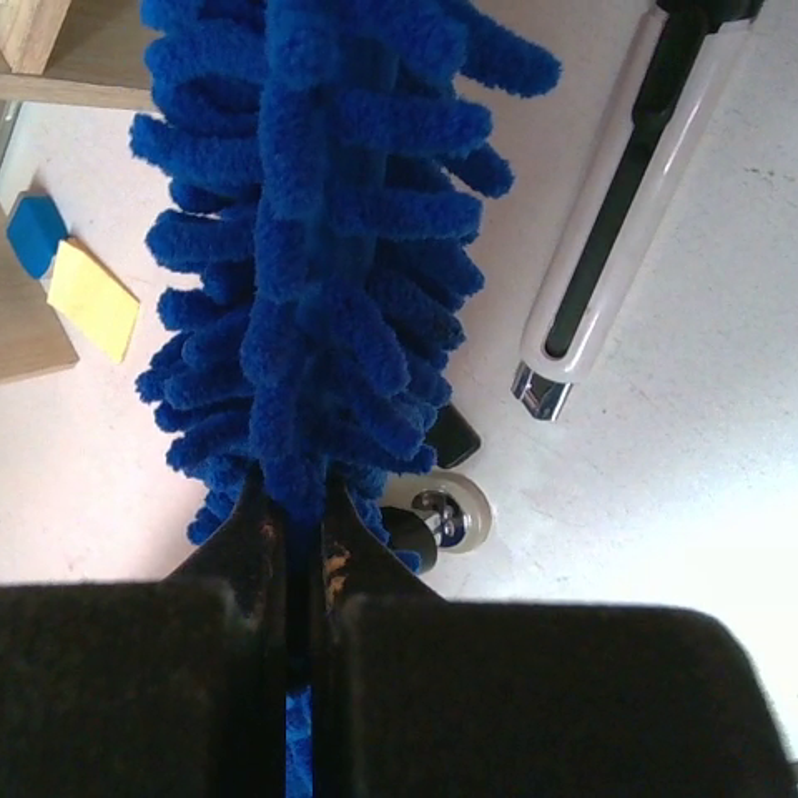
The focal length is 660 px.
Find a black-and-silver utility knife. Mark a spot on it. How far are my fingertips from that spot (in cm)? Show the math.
Where the fingertips would meet: at (303, 483), depth ≈ 14.9 cm
Black-and-silver utility knife: at (614, 218), depth ≈ 21.6 cm
Ahead = object depth - fingertip depth = 21.6 - 14.9 = 6.7 cm
Right of the fingertips ≈ 10.2 cm
Down from the fingertips ≈ -7.9 cm
Straight-line distance = sqrt(ahead^2 + right^2 + down^2) = sqrt(6.7^2 + 10.2^2 + (-7.9)^2) = 14.5 cm
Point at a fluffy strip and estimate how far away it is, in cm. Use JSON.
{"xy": [313, 250], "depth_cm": 10.0}
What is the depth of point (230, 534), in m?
0.102
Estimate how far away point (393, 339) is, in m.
0.107
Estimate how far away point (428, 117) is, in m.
0.091
